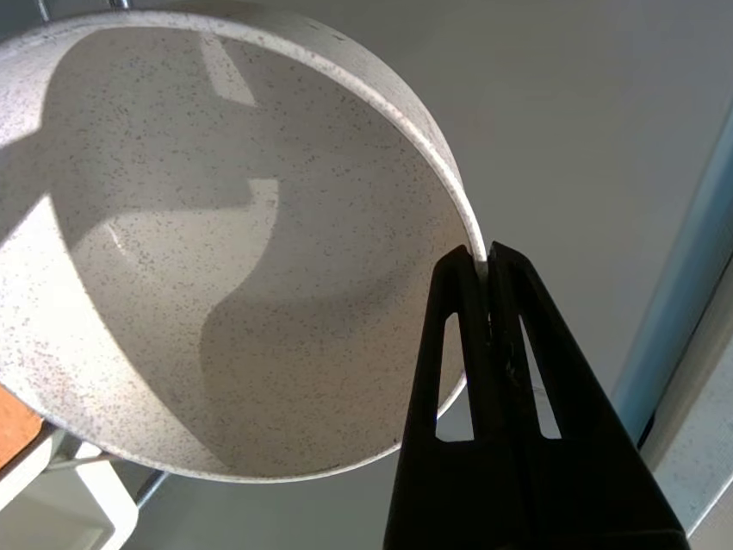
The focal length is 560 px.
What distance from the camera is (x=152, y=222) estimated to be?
0.177 metres

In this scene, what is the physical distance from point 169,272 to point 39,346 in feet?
0.132

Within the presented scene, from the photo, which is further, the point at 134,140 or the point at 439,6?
the point at 439,6

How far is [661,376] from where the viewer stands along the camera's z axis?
34.8 centimetres

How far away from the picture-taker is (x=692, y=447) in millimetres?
302

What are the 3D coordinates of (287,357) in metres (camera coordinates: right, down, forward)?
(-0.025, 0.027, 0.188)

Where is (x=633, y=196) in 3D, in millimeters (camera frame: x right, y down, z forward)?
(126, -38, 252)

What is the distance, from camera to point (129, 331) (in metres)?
0.179

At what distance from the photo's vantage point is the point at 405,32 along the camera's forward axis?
0.828ft

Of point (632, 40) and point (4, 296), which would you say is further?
point (632, 40)

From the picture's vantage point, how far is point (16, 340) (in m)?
0.155

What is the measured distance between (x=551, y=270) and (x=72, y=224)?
0.221 meters

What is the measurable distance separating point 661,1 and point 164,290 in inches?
8.17

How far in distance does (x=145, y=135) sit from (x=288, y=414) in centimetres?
9.0

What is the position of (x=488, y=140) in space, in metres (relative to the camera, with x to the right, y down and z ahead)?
(0.059, -0.065, 0.265)

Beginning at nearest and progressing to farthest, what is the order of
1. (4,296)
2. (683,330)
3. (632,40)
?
(4,296) → (632,40) → (683,330)

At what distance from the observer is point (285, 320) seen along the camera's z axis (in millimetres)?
191

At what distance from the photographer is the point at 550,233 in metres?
0.280

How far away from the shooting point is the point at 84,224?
0.170 metres

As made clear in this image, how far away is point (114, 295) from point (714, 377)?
0.276 m

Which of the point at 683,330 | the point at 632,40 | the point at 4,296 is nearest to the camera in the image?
the point at 4,296

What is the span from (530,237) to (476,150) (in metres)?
0.055
